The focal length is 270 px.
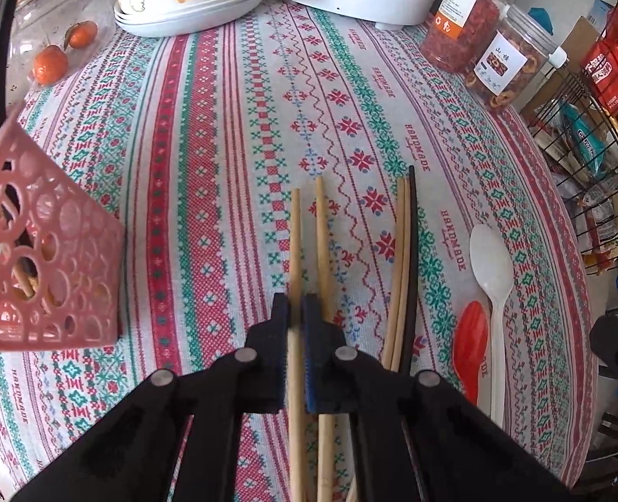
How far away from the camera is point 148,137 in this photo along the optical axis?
14.1 centimetres

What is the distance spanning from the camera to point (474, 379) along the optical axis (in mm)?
123

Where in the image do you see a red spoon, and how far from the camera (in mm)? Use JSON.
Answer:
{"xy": [472, 336], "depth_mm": 127}

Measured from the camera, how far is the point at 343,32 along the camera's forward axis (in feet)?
0.67

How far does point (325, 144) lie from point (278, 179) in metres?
0.04

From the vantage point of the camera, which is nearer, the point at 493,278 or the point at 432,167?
the point at 493,278

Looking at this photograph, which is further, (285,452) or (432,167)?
(432,167)

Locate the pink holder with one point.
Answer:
(44, 275)

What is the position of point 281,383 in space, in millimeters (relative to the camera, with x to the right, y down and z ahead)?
(-7, 35, 66)

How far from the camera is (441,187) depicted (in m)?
0.16

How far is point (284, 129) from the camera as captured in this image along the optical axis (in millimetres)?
157

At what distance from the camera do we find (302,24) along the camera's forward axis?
7.86 inches

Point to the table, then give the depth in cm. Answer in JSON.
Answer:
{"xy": [219, 143], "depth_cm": 14.8}

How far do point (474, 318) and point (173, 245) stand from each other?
16.9cm

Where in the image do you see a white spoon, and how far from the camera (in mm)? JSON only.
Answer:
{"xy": [493, 266], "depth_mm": 141}

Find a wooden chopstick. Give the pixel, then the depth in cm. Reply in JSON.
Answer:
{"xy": [294, 240], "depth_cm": 13.6}

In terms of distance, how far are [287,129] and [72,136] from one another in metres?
0.17

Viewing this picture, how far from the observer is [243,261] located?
0.13 meters

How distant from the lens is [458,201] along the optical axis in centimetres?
16.3

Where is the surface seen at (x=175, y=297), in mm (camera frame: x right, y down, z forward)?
(-66, 24, 121)

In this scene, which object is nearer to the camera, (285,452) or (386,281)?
(285,452)
